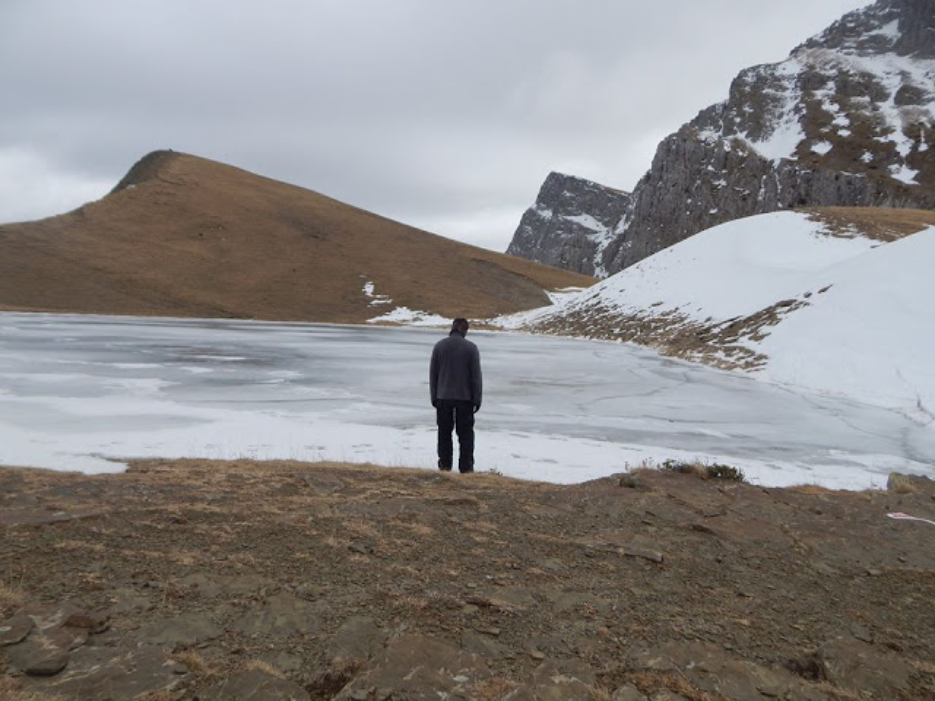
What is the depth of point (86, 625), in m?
3.164
